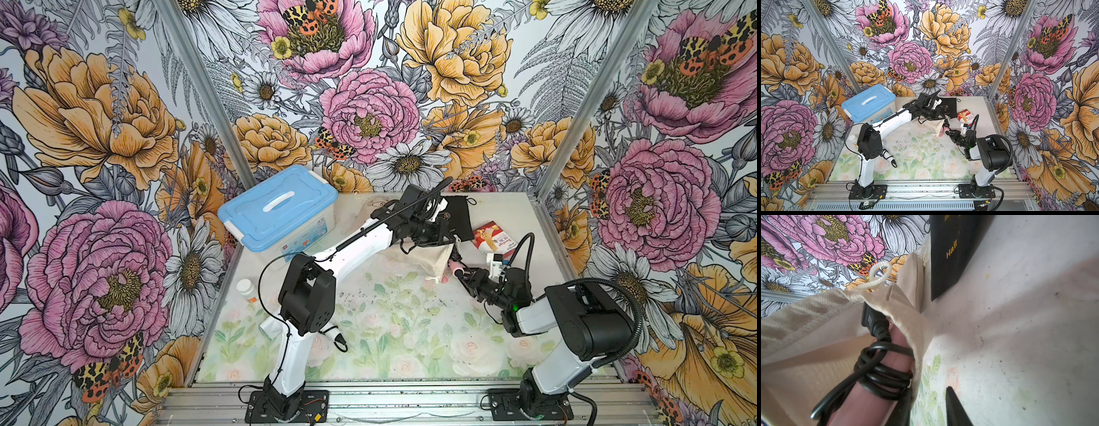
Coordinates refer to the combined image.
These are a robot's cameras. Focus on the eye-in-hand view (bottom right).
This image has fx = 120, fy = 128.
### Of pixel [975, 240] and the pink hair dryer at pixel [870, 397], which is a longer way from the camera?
pixel [975, 240]

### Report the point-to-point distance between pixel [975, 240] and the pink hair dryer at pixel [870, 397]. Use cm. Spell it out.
twenty centimetres

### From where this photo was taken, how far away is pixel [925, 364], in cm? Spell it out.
thirty centimetres

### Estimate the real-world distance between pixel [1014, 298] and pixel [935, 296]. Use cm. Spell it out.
sixteen centimetres

